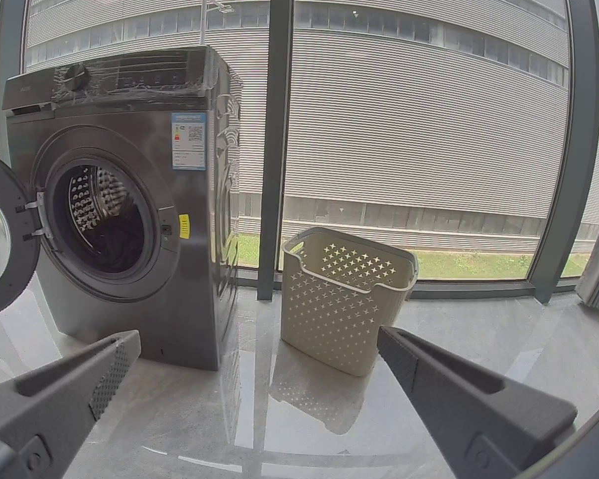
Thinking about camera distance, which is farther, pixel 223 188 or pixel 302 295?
pixel 302 295

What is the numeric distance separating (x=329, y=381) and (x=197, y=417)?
1.289 feet

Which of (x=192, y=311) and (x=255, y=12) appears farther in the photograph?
(x=255, y=12)

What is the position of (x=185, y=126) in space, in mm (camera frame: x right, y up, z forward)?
(-212, 211, 421)

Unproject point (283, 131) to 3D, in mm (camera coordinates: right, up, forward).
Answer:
(-46, 356, 803)

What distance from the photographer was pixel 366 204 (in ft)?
3.53

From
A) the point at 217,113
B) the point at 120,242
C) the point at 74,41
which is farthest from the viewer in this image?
the point at 74,41

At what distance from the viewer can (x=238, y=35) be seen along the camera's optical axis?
0.79 meters

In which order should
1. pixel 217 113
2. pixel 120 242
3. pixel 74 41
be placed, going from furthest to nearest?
pixel 74 41 > pixel 120 242 > pixel 217 113

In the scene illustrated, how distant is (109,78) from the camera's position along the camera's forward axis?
35.9cm

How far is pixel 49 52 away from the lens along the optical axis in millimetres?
710

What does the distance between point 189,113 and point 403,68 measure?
33.84 inches

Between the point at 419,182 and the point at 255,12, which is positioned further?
the point at 419,182

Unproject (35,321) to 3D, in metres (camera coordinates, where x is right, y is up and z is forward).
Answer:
(-0.991, -0.365, 0.675)

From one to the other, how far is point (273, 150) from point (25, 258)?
820 millimetres

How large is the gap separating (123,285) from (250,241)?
620 mm

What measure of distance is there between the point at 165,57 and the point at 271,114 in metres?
0.45

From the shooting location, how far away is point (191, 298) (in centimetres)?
58.8

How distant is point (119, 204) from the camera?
1.819 feet

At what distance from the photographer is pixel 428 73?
84.7 centimetres

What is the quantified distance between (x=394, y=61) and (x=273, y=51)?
1.568ft

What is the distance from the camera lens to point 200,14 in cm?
73.6

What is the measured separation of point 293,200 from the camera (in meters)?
1.06
